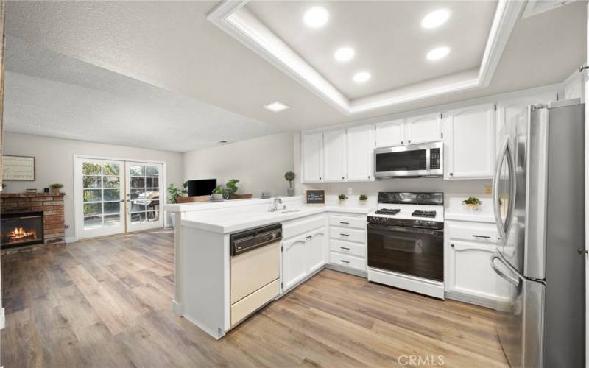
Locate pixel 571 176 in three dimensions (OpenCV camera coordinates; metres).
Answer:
(1.42, -0.04, 1.17)

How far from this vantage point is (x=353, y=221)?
2.99 m

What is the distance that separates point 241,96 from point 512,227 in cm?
243

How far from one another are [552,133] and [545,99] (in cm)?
158

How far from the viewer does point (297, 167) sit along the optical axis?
3.94 metres

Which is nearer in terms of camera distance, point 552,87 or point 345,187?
point 552,87

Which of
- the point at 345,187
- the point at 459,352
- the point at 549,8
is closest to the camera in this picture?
the point at 549,8

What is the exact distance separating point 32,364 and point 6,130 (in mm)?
5317

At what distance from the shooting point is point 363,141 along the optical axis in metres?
3.24

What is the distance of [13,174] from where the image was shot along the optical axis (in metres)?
4.62

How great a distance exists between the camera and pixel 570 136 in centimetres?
118

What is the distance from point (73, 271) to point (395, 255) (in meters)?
4.43

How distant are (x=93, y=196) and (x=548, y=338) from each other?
7698 millimetres

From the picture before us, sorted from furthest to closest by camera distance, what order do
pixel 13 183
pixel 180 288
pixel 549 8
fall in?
pixel 13 183, pixel 180 288, pixel 549 8

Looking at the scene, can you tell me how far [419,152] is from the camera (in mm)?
2756

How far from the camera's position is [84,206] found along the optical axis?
5496 mm

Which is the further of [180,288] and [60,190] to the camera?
[60,190]

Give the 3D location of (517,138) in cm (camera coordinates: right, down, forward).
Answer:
(137, -28, 141)

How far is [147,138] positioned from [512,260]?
20.6 feet

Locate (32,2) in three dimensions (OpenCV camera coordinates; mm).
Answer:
(-1347, -934, 1181)

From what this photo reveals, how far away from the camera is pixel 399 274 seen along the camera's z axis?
256cm

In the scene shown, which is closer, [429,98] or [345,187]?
[429,98]

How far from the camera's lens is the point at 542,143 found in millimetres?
1219
